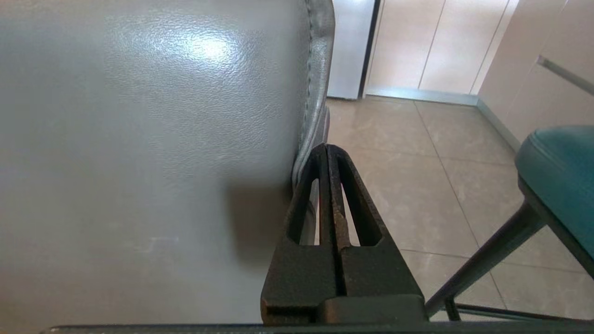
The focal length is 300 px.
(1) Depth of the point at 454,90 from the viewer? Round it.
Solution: around 190 centimeters
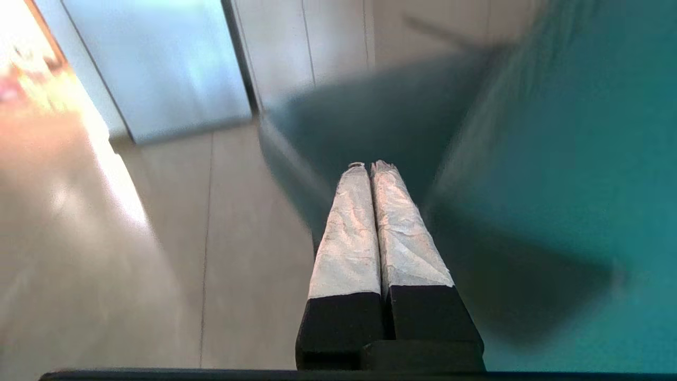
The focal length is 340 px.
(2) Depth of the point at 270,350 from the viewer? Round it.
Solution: around 84 centimeters
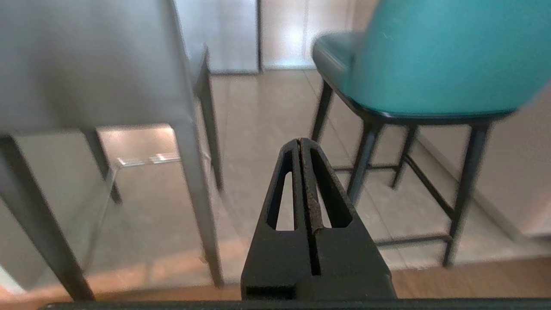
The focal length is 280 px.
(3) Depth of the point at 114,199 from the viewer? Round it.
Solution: around 106 centimeters
